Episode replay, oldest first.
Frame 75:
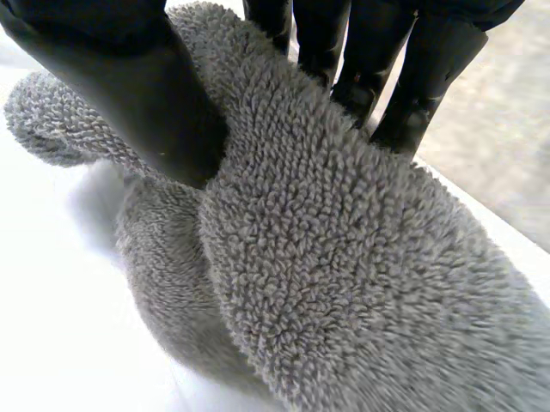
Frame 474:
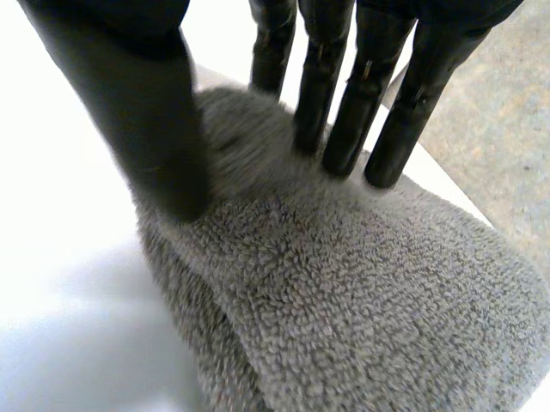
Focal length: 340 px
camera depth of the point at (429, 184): 58.5 cm
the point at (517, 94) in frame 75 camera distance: 49.0 cm
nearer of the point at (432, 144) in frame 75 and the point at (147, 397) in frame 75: the point at (147, 397) in frame 75
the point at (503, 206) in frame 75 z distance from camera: 51.3 cm
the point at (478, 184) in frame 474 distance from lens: 61.3 cm
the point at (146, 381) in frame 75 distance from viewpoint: 23.8 cm
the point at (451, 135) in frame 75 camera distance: 56.2 cm
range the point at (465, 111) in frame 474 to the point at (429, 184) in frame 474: 19.3 cm
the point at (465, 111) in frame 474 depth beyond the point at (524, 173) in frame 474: 9.8 cm
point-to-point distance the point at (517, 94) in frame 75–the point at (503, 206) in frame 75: 16.5 cm
